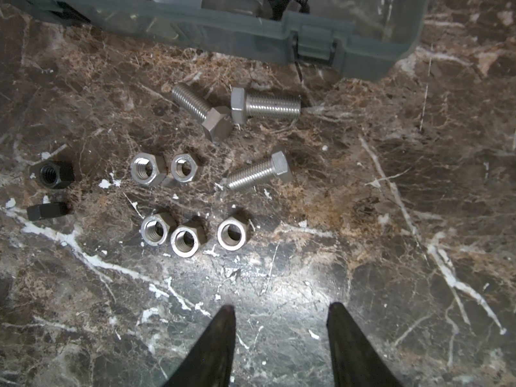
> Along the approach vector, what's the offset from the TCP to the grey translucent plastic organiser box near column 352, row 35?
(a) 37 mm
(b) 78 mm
b
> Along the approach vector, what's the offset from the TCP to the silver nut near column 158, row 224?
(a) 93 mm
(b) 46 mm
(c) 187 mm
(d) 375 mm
a
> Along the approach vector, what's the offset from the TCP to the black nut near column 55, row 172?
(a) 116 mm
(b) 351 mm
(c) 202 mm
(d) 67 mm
a
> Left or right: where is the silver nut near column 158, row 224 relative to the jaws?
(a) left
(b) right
a
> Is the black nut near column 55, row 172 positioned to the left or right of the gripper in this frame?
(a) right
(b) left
b
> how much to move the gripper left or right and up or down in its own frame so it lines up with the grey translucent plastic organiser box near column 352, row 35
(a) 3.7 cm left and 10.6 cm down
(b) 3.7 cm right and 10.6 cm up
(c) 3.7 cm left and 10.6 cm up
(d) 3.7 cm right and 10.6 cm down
b
